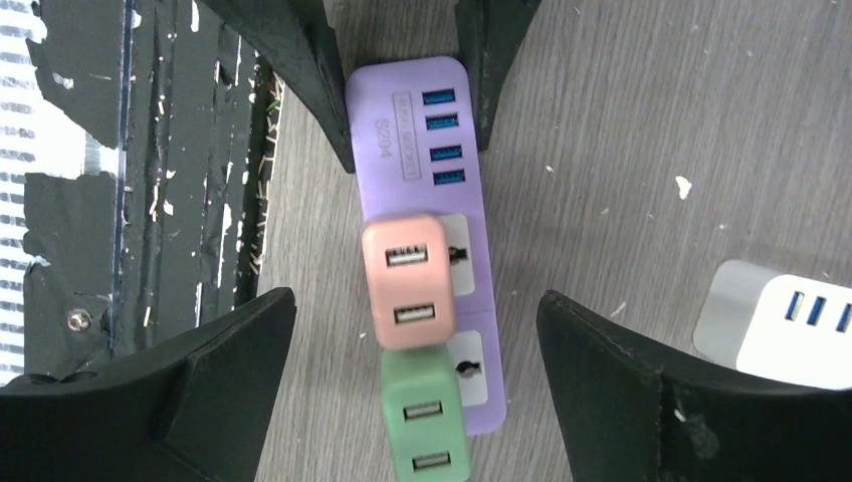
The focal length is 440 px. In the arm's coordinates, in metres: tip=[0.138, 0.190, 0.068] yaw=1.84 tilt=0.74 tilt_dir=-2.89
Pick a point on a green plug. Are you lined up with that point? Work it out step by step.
Green plug: pixel (426, 422)
Where the gripper would land, going straight down: (411, 298)
Error right in the image: about 0.004 m
Error up in the image: about -0.037 m
Image right, in the arm's axes = (cos(yaw), sin(yaw)) = (cos(1.84), sin(1.84)) = (-0.266, 0.964)
Image up, in the arm's axes = (-sin(yaw), cos(yaw)) = (-0.964, -0.266)
Move = error right * image right + error up * image up = 0.004 * (-0.266, 0.964) + (-0.037) * (-0.964, -0.266) = (0.035, 0.014) m
Target = tip + move = (0.138, 0.190) + (0.035, 0.014) = (0.173, 0.204) m
Distance to move = sqrt(0.035^2 + 0.014^2) = 0.038 m
Lined up (within 0.02 m)? 0.038 >= 0.02, so no
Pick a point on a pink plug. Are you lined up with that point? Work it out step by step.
Pink plug: pixel (407, 282)
Where the gripper would land, going straight down: (411, 298)
Error right in the image: about -0.001 m
Error up in the image: about 0.010 m
Image right, in the arm's axes = (cos(yaw), sin(yaw)) = (cos(1.84), sin(1.84)) = (-0.266, 0.964)
Image up, in the arm's axes = (-sin(yaw), cos(yaw)) = (-0.964, -0.266)
Move = error right * image right + error up * image up = -0.001 * (-0.266, 0.964) + 0.010 * (-0.964, -0.266) = (-0.009, -0.004) m
Target = tip + move = (0.138, 0.190) + (-0.009, -0.004) = (0.129, 0.186) m
Distance to move = sqrt((-0.009)^2 + (-0.004)^2) = 0.010 m
Lined up (within 0.02 m)? 0.010 < 0.02, so yes
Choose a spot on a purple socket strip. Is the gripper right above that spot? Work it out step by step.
Purple socket strip: pixel (414, 129)
Where the gripper would land, going straight down: (411, 298)
Error right in the image: about 0.001 m
Error up in the image: about 0.060 m
Image right, in the arm's axes = (cos(yaw), sin(yaw)) = (cos(1.84), sin(1.84)) = (-0.266, 0.964)
Image up, in the arm's axes = (-sin(yaw), cos(yaw)) = (-0.964, -0.266)
Move = error right * image right + error up * image up = 0.001 * (-0.266, 0.964) + 0.060 * (-0.964, -0.266) = (-0.058, -0.015) m
Target = tip + move = (0.138, 0.190) + (-0.058, -0.015) = (0.080, 0.175) m
Distance to move = sqrt((-0.058)^2 + (-0.015)^2) = 0.060 m
Lined up (within 0.02 m)? 0.060 >= 0.02, so no
